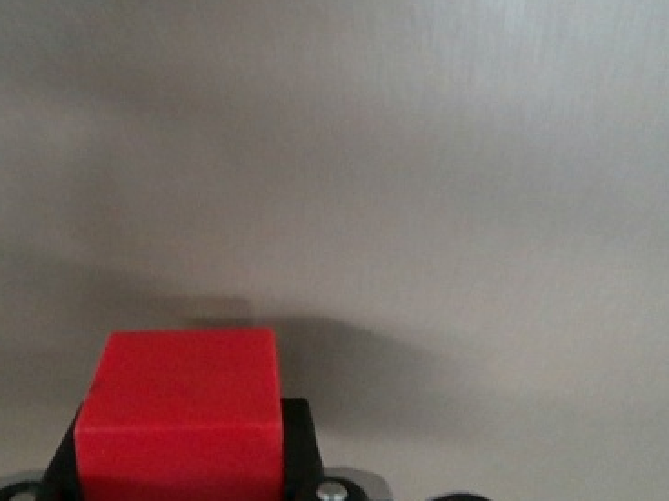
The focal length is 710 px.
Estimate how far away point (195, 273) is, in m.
0.164
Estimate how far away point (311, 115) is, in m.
0.152
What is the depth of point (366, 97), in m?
0.150
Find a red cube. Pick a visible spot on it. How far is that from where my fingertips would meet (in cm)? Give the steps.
Where the fingertips would meet: pixel (194, 436), depth ≈ 16.4 cm
Red cube: pixel (177, 427), depth ≈ 11.9 cm
Ahead = object depth − fingertip depth = 11.9 − 16.4 = -4.5 cm
Right of the fingertips ≈ 0.0 cm
Down from the fingertips ≈ -1.8 cm
Straight-line distance = √(ahead² + right² + down²) = √((-4.5)² + 0.0² + (-1.8)²) = 4.8 cm
